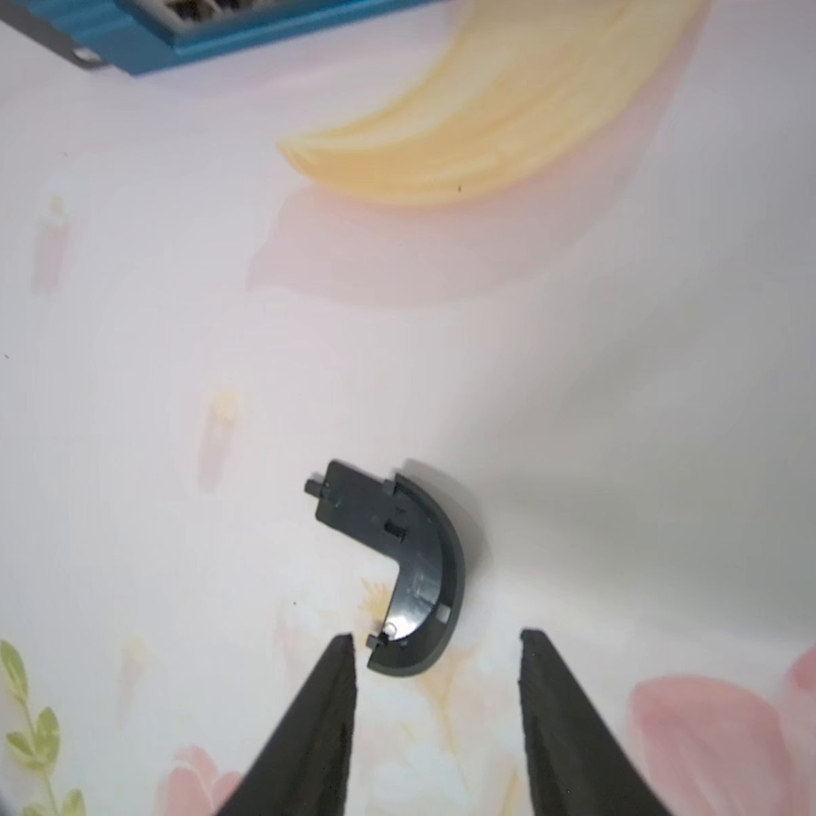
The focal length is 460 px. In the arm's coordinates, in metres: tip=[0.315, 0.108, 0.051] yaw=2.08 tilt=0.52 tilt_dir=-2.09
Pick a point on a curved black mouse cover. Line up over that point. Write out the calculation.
Curved black mouse cover: pixel (402, 559)
Where the gripper would land: (477, 578)
Gap right in the image ≈ -0.023 m
Gap up in the image ≈ 0.005 m
Image right, in the arm's axes = (cos(yaw), sin(yaw)) = (cos(2.08), sin(2.08)) = (-0.487, 0.873)
Image up, in the arm's axes = (-sin(yaw), cos(yaw)) = (-0.873, -0.487)
Move = gap right × image right + gap up × image up = -0.023 × (-0.487, 0.873) + 0.005 × (-0.873, -0.487) = (0.007, -0.023) m
Goal = tip + move = (0.315, 0.108) + (0.007, -0.023) = (0.322, 0.085) m
Distance to move = √(0.007² + (-0.023)²) = 0.024 m
Lined up before moving (within 0.02 m)? 0.024 ≥ 0.02, so no
